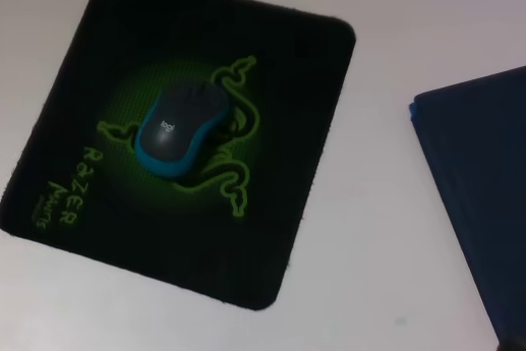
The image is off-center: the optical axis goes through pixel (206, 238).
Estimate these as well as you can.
Give the position of the mouse in the camera frame (x right, y down, z forward), in inches.

(-0.6, -4.2, 19.7)

Locate the navy notebook in 3D relative to the camera. Output x, y, z in inches, where the axes are x right, y down, z forward.

(8.4, -3.7, 19.8)

